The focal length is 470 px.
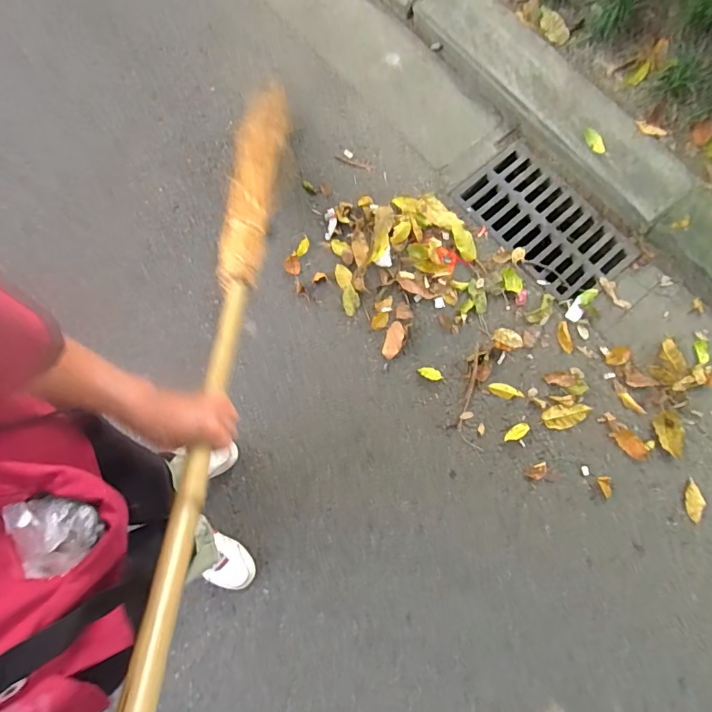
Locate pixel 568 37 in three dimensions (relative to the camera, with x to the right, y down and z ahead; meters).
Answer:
(0.653, -0.985, 1.441)

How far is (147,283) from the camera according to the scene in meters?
1.255

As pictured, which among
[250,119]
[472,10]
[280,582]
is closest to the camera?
[280,582]

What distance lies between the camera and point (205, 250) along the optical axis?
50.41 inches

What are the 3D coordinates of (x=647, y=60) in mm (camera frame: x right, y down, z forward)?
(880, -893, 1422)

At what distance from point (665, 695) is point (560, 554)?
15.29 inches

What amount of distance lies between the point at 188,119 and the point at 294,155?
34.1 centimetres

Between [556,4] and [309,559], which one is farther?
[556,4]

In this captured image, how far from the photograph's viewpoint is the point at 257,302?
1265 millimetres

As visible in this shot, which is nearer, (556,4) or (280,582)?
(280,582)

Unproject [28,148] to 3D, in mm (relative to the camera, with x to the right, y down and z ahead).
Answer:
(-960, -608, 1324)

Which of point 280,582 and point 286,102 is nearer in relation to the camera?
point 280,582

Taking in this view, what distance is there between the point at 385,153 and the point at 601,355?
84.0 centimetres

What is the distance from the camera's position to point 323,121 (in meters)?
1.373

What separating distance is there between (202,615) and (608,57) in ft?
6.362

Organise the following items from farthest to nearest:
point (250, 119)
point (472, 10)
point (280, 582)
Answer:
point (472, 10), point (250, 119), point (280, 582)

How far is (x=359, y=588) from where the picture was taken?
1.183 m

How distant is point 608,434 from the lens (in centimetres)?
127.7

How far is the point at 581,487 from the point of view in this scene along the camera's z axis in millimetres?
1247

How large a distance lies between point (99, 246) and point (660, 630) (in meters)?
1.728

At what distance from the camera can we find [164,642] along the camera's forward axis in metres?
0.421

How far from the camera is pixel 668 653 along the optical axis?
46.28 inches

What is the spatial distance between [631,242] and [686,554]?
2.840 feet
